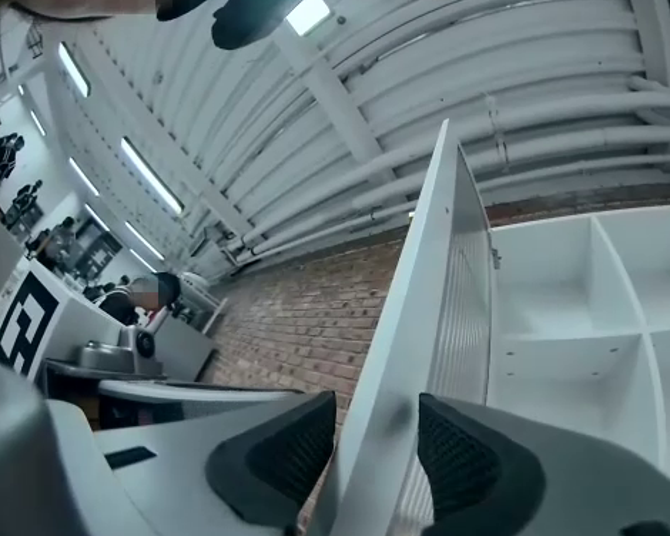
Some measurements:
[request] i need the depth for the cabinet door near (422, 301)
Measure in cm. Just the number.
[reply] 13
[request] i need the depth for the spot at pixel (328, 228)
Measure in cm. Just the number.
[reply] 169
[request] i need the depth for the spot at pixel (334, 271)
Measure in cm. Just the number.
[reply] 152
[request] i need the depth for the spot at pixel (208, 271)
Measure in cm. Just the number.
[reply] 373
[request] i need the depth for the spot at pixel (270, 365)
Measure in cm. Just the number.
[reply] 121
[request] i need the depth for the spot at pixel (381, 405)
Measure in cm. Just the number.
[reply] 9
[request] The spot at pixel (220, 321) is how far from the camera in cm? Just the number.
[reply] 234
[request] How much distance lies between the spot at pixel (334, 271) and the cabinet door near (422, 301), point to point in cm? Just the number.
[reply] 140
